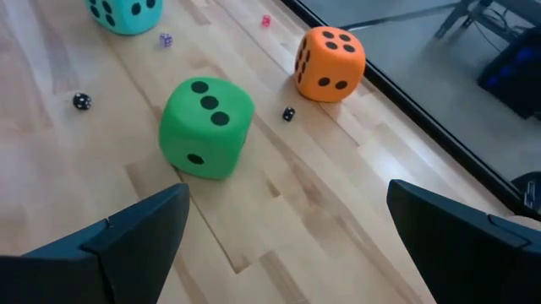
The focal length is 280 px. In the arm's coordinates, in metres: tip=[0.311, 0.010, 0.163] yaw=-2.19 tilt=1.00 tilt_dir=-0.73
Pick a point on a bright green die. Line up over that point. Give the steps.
Bright green die: pixel (209, 108)
Spot straight below the gripper: (248, 285)
Offset right in the image ~ -0.052 m
Offset up in the image ~ 0.135 m
Image right, in the arm's axes = (cos(yaw), sin(yaw)) = (cos(-2.19), sin(-2.19)) = (-0.580, -0.814)
Image up, in the arm's axes = (-sin(yaw), cos(yaw)) = (0.814, -0.580)
Move = offset right * image right + offset up * image up = -0.052 * (-0.580, -0.814) + 0.135 * (0.814, -0.580) = (0.140, -0.036) m
Goal = tip + move = (0.311, 0.010) + (0.140, -0.036) = (0.451, -0.026) m
Length of the move = sqrt(0.140**2 + (-0.036)**2) = 0.145 m
Lined up before moving (within 0.02 m)? 0.145 >= 0.02, so no
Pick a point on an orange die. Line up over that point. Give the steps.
Orange die: pixel (331, 57)
Spot straight below the gripper: (248, 285)
Offset right in the image ~ 0.089 m
Offset up in the image ~ 0.258 m
Image right, in the arm's axes = (cos(yaw), sin(yaw)) = (cos(-2.19), sin(-2.19)) = (-0.580, -0.814)
Image up, in the arm's axes = (-sin(yaw), cos(yaw)) = (0.814, -0.580)
Move = offset right * image right + offset up * image up = 0.089 * (-0.580, -0.814) + 0.258 * (0.814, -0.580) = (0.158, -0.222) m
Goal = tip + move = (0.311, 0.010) + (0.158, -0.222) = (0.469, -0.212) m
Length of the move = sqrt(0.158**2 + (-0.222)**2) = 0.272 m
Lined up before moving (within 0.02 m)? 0.272 >= 0.02, so no
